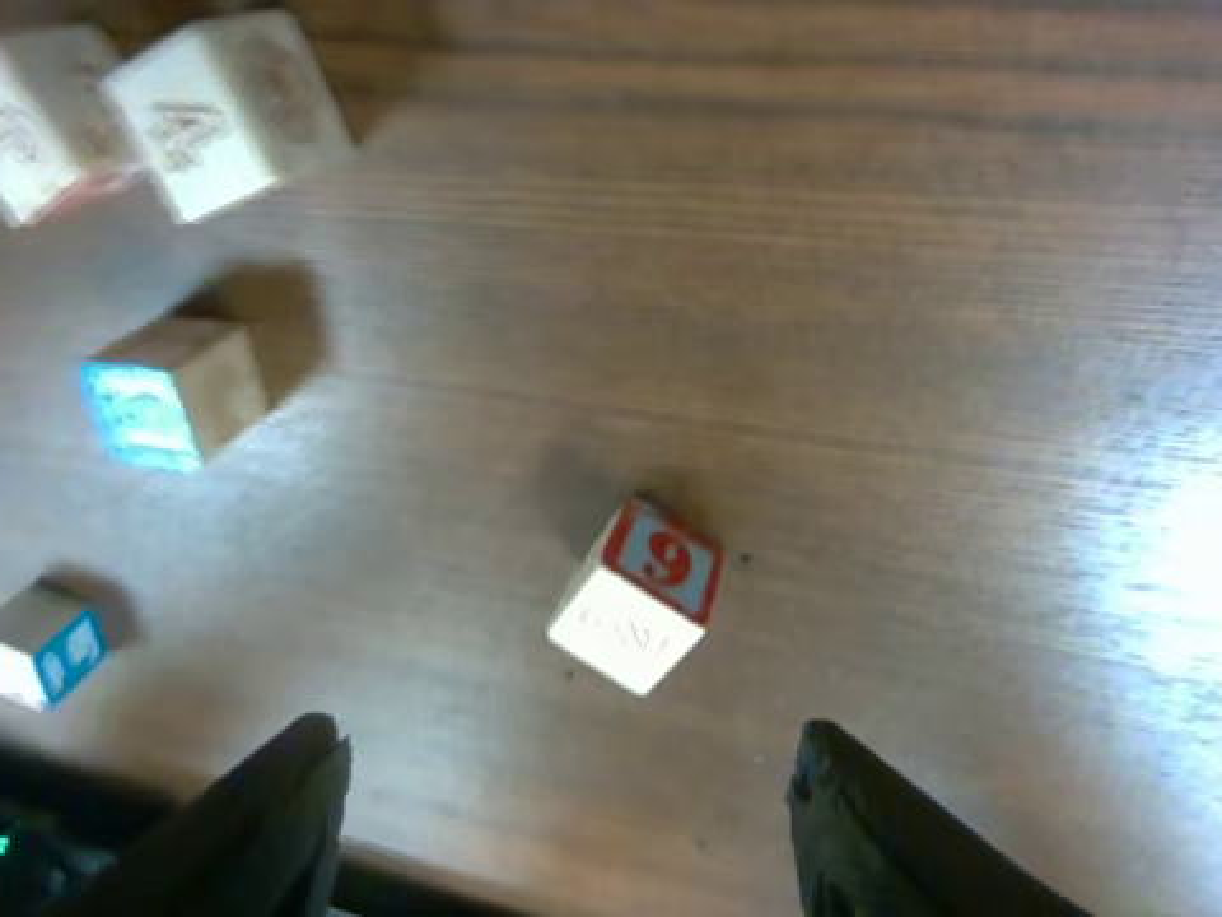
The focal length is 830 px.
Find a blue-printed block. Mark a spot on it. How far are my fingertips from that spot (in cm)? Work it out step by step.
Where the fingertips would meet: pixel (561, 759), depth ≈ 9.5 cm
Blue-printed block: pixel (36, 648), depth ≈ 29.9 cm
Ahead = object depth − fingertip depth = 29.9 − 9.5 = 20.4 cm
Right of the fingertips ≈ -19.2 cm
Down from the fingertips ≈ 3.5 cm
Distance = √(ahead² + right² + down²) = √(20.4² + (-19.2)² + 3.5²) = 28.2 cm
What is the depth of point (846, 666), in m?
0.219
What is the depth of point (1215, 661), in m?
0.184
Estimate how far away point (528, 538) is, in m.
0.231
